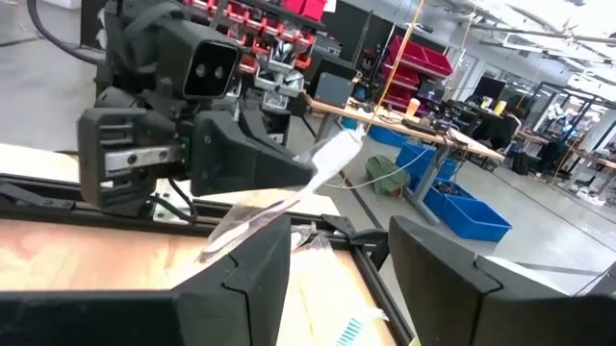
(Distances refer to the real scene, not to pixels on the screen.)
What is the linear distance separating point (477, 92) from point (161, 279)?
18.594ft

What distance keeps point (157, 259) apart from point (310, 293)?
0.215m

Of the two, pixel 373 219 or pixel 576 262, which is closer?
pixel 373 219

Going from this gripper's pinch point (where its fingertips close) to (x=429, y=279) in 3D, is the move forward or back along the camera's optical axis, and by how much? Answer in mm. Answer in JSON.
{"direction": "back", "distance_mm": 32}

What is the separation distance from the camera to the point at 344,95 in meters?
2.120

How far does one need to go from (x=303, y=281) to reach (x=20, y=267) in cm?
33.7

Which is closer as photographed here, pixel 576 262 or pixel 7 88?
pixel 7 88

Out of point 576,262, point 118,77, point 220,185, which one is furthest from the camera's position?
point 576,262

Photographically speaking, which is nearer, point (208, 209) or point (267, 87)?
point (208, 209)

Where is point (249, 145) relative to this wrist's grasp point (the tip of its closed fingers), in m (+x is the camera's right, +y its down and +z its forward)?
(-0.050, -0.038, 0.095)

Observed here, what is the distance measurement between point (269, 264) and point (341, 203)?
2598mm

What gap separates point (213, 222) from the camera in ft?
1.584

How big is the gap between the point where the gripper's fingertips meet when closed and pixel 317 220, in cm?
48.1

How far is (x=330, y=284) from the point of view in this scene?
475 millimetres

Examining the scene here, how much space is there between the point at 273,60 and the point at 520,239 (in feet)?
9.914

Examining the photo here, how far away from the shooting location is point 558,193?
5380 mm

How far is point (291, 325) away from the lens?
1.266ft

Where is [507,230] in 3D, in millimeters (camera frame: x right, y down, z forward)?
(1856, 520, 2884)

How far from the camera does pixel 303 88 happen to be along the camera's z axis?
6.880 feet

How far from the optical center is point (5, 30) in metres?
3.471

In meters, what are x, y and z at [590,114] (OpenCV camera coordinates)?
(4.678, -0.998, 5.117)

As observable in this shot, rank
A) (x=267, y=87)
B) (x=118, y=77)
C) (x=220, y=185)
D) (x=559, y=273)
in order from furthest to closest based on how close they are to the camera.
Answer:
1. (x=559, y=273)
2. (x=267, y=87)
3. (x=118, y=77)
4. (x=220, y=185)

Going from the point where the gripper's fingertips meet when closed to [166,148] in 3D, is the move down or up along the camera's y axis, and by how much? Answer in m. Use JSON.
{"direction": "up", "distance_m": 0.035}

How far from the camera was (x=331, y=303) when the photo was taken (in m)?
0.442

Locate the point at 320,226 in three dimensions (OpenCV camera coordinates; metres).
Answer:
(0.022, 0.097, 0.584)

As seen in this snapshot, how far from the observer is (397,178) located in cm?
303.3

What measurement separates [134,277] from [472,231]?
2.969m
